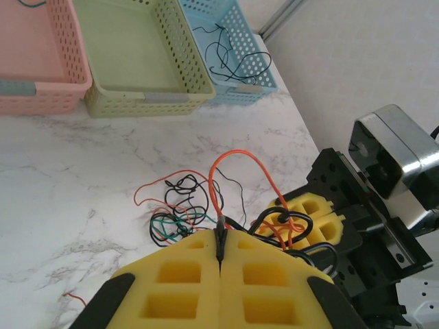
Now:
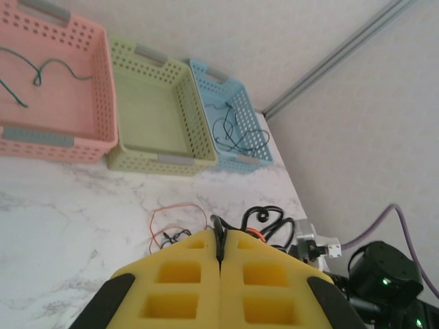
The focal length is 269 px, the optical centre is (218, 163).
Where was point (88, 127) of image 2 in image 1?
[56, 69]
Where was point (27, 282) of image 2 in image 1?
[23, 253]
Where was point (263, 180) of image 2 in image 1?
[266, 110]
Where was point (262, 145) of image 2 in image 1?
[263, 70]
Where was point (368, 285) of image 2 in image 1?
moved
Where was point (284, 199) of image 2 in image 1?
[291, 128]
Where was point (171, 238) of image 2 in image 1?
[175, 185]
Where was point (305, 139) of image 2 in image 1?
[310, 59]
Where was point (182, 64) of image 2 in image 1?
out of view
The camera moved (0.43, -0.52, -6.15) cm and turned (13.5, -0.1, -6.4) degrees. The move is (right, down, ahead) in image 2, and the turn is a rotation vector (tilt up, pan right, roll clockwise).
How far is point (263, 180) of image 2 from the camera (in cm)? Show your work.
Match in image 1: (266, 110)
Lens distortion: small
Without the rotation = (266, 110) rotated by (-13.5, 0.1, 6.4) degrees = (268, 180)
Parallax in x = 268 − 263 = 5 px, too small to triangulate
Estimated depth ≈ 78.4 cm
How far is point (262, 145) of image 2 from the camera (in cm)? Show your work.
Match in image 1: (263, 70)
Lens distortion: small
Without the rotation = (263, 70) rotated by (-13.5, 0.1, 6.4) degrees = (267, 142)
Parallax in x = 267 − 262 = 5 px, too small to triangulate
Estimated depth ≈ 73.5 cm
